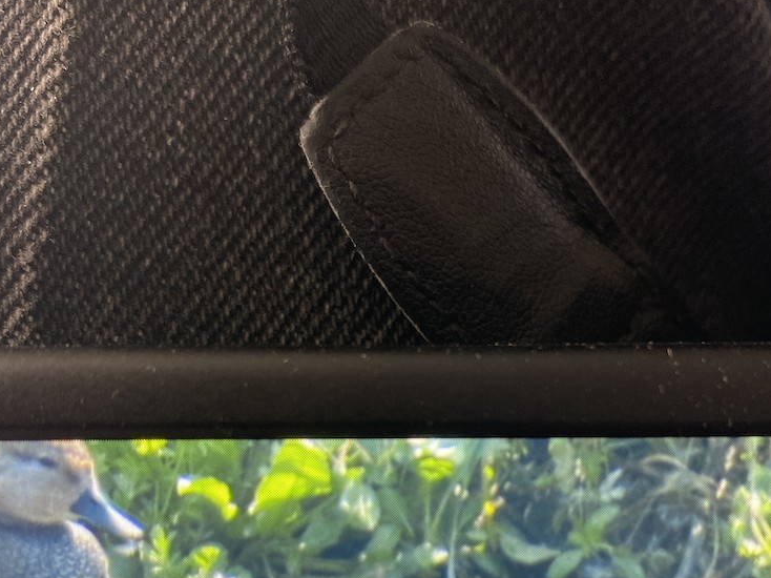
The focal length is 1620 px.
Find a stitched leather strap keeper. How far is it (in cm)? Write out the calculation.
Position in the image: (475, 203)
Endpoints: (342, 82), (641, 339)
Span in pixels = sqrt((641 - 342)^2 + (339 - 82)^2) = 394 px
Physical span: about 3.1 cm
Distance = focal length * physical span / span in pixels = 1620 * 3.1 / 394 = 12.7 cm
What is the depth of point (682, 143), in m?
0.134
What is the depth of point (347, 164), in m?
0.124
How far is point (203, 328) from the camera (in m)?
0.133
